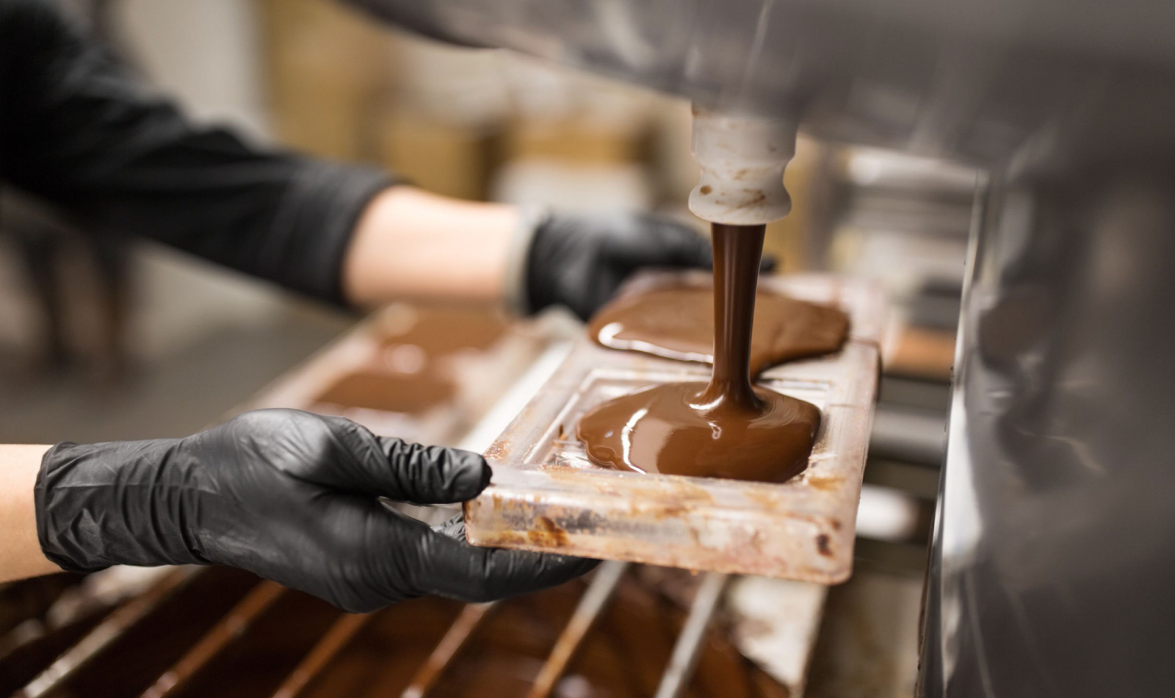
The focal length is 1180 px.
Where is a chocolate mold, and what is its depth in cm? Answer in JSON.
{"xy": [691, 505], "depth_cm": 41.4}
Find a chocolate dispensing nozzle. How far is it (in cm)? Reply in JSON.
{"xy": [742, 167], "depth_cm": 41.9}
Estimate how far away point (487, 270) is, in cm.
77.0
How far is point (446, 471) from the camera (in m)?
0.429
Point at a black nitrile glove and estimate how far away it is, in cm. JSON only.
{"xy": [280, 513], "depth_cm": 43.9}
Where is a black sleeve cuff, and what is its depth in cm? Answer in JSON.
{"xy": [320, 225], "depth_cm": 76.4}
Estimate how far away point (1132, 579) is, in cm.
36.5
